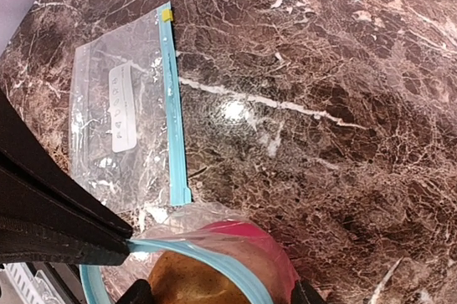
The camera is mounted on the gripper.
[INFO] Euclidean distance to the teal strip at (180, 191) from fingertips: 5 in
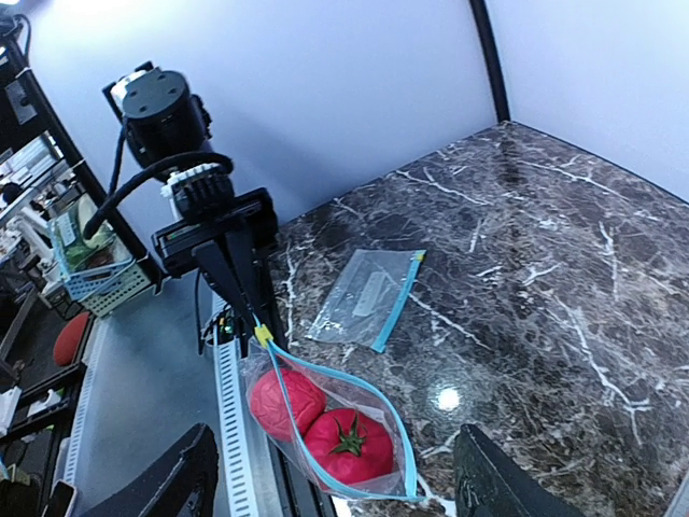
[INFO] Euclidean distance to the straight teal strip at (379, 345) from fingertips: 16 in
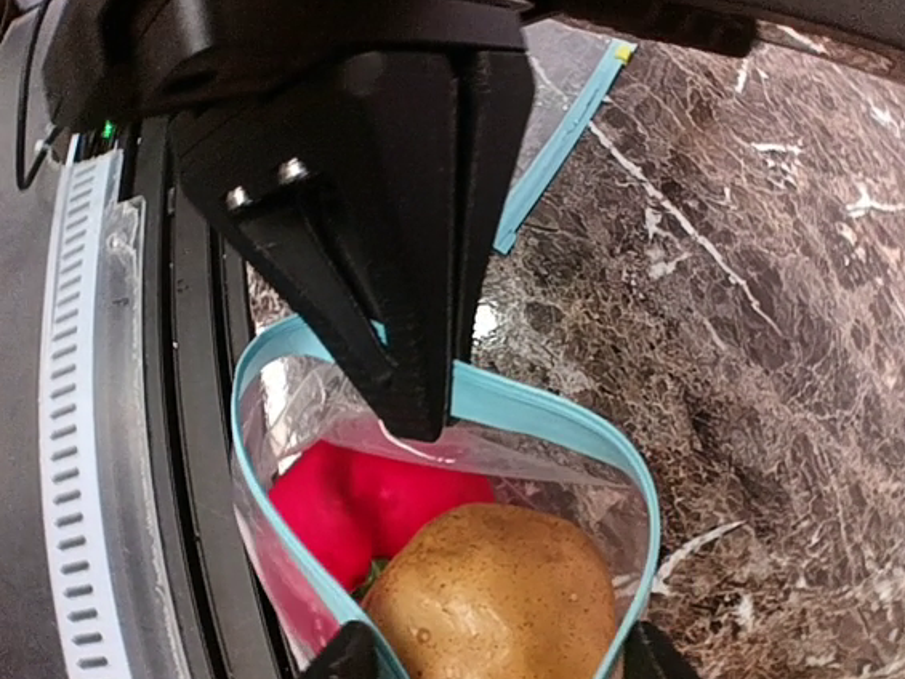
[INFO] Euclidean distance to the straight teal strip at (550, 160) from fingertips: 10 in
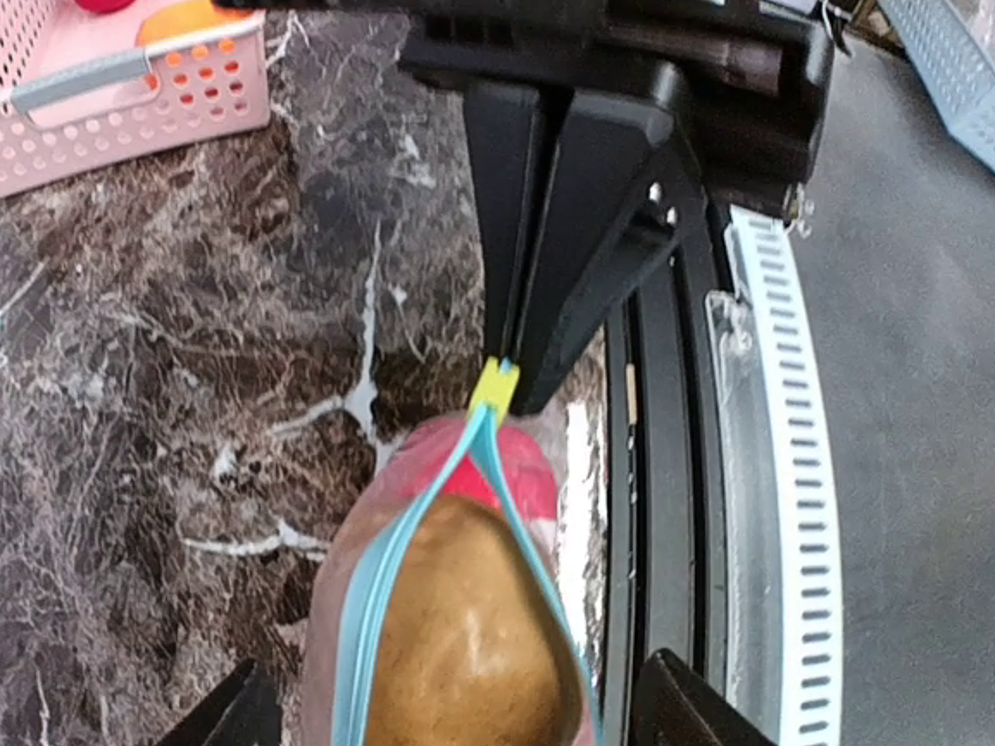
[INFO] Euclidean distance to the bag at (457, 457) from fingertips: 2 in
